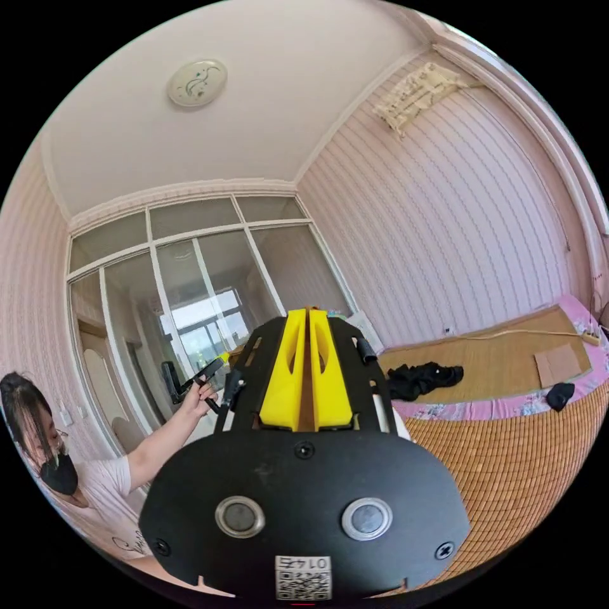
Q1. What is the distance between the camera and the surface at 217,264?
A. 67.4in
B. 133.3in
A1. A.

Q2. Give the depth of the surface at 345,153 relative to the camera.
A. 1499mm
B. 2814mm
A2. A.

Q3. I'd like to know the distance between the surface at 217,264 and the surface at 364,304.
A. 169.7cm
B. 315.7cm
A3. A.

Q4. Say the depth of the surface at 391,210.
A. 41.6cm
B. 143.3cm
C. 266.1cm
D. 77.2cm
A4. B.

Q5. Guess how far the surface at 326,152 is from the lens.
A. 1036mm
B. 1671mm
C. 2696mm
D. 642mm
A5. B.

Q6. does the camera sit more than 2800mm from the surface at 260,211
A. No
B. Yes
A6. A.

